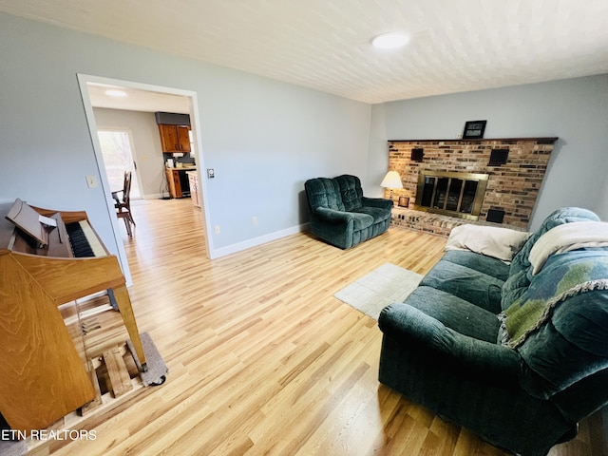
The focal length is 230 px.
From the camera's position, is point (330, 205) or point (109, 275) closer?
point (109, 275)

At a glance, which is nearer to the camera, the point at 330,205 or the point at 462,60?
the point at 462,60

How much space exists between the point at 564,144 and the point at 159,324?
5.35 m

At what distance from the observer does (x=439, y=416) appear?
1.32m

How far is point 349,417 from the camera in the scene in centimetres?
131

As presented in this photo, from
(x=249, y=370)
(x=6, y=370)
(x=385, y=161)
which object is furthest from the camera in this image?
(x=385, y=161)

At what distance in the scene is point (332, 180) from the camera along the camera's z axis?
13.5 ft

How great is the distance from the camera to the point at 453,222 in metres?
4.07

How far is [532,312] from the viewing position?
1113mm

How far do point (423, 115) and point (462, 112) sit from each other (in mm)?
626

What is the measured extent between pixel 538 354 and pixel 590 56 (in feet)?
10.8

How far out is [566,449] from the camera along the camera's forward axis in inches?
46.0

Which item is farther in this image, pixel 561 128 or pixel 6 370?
pixel 561 128

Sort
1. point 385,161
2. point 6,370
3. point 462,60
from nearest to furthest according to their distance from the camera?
1. point 6,370
2. point 462,60
3. point 385,161

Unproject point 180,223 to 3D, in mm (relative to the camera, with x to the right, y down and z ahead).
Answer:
(-2465, -86, 4664)

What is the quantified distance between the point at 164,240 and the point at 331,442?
12.0ft

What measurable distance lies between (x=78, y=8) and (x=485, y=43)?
3233 millimetres

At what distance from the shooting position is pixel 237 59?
2.54 metres

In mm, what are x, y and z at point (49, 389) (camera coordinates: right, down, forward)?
(-1300, 823, 1190)

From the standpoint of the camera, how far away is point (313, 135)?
13.1 ft

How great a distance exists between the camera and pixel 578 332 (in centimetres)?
83

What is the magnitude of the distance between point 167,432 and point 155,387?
0.33 metres

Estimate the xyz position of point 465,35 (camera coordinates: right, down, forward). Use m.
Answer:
(1.37, -1.63, 1.98)
